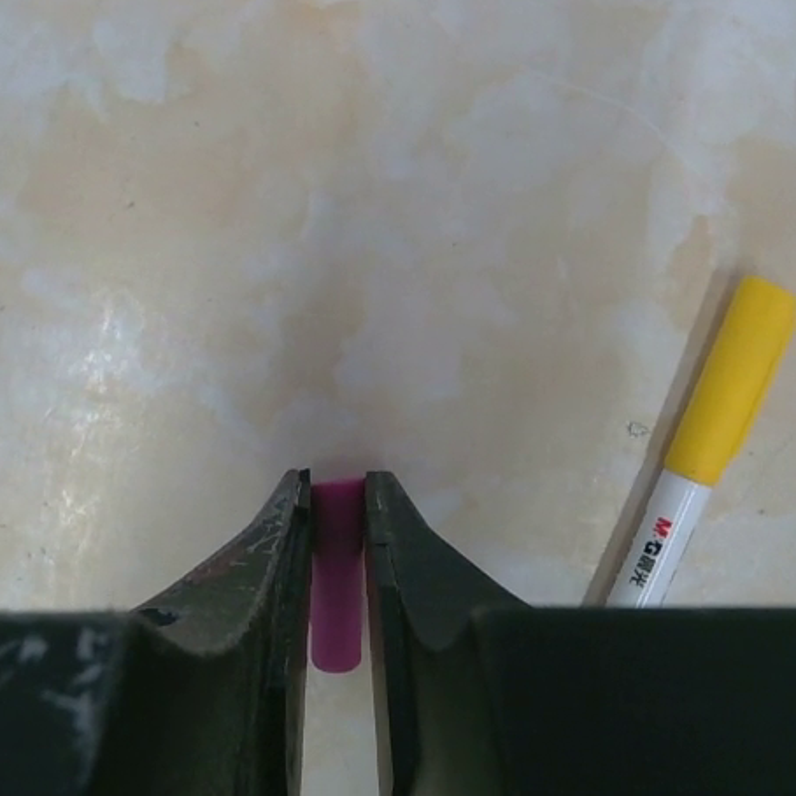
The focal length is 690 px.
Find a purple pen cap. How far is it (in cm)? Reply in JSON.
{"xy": [337, 577], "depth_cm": 14.5}
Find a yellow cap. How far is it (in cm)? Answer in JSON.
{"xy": [703, 435], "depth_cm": 13.9}
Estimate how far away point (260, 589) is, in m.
0.084
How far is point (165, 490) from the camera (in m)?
0.156
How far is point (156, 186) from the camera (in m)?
0.149
